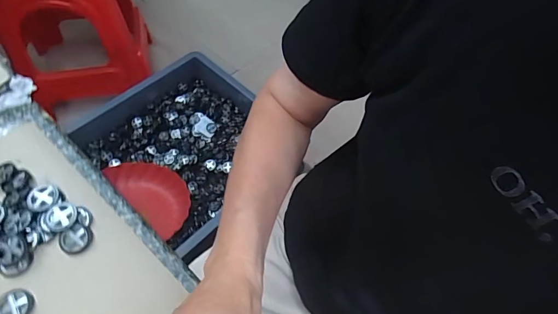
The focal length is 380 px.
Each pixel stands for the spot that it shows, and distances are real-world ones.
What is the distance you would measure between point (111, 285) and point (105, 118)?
2.161 feet

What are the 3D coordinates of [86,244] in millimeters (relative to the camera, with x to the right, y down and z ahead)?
(-175, 80, 348)

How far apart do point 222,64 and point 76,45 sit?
1.838 feet

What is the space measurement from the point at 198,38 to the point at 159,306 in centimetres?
146.8

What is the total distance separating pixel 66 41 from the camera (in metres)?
1.406

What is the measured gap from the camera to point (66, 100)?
1237 millimetres

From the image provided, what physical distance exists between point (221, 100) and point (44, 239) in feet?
2.229

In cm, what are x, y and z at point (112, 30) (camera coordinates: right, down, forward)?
(-49.0, -37.1, 112.3)

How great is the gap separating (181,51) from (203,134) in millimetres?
803

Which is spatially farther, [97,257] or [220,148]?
[220,148]

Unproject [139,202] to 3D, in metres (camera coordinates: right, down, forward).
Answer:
(-0.315, 0.102, 0.864)

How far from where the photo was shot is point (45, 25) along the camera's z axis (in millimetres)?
1330

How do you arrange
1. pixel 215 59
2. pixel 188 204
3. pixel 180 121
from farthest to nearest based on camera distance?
pixel 215 59
pixel 180 121
pixel 188 204

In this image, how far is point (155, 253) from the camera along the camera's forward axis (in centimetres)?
35.2

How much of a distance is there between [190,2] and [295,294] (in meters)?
1.415

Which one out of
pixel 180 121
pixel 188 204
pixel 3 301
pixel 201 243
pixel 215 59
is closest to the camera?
pixel 3 301

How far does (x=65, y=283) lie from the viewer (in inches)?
13.03

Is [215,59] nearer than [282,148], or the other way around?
[282,148]

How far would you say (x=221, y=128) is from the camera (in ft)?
3.061

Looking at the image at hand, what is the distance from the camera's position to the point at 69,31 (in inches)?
54.99

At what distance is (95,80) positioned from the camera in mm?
1165

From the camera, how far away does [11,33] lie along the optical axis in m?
1.013

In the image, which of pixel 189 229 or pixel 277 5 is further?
pixel 277 5
